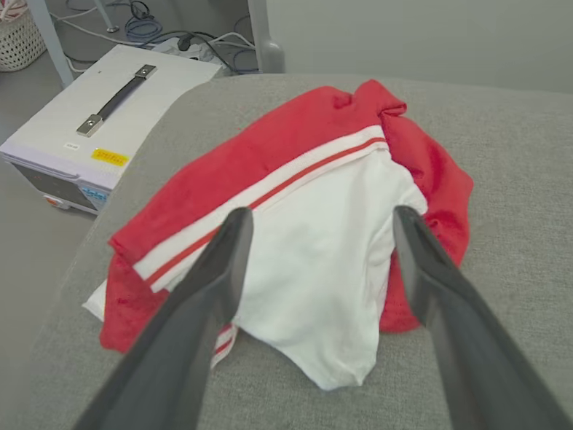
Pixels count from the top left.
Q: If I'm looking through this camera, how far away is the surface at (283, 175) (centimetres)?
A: I'd say 20.2 centimetres.
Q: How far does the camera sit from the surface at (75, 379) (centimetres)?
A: That's 22.9 centimetres.
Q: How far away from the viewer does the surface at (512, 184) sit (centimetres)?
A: Looks like 26.0 centimetres.
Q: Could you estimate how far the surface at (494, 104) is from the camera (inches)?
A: 12.7 inches or so.
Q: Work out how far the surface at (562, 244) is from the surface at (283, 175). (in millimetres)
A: Roughly 196 millimetres.
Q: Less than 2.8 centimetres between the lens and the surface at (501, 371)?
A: No
